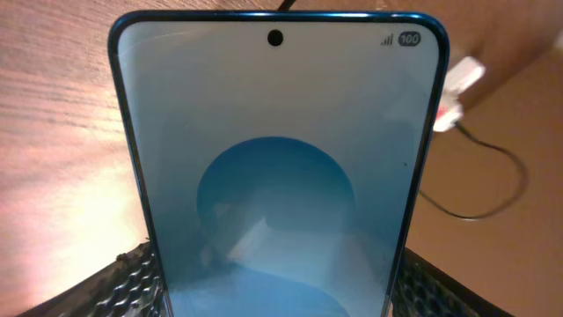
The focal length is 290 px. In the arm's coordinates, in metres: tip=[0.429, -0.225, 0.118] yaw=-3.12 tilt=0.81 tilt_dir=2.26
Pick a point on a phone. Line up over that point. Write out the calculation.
Phone: at (278, 102)
Spot straight below the gripper: (279, 260)
Offset right in the picture ≈ 0.015 m
Offset up in the picture ≈ 0.047 m
Picture right, in the arm's axes = (cos(yaw), sin(yaw)) = (cos(-3.12), sin(-3.12)) = (-1.000, -0.022)
Picture up, in the arm's axes = (-sin(yaw), cos(yaw)) = (0.022, -1.000)
Move = offset right · picture right + offset up · picture up = 0.015 · (-1.000, -0.022) + 0.047 · (0.022, -1.000) = (-0.014, -0.047) m
Target = tip + move = (0.429, -0.225) + (-0.014, -0.047) = (0.415, -0.272) m
Distance to move = √((-0.014)² + (-0.047)²) = 0.049 m
Lined up before the move (within 0.02 m)? 0.049 ≥ 0.02, so no
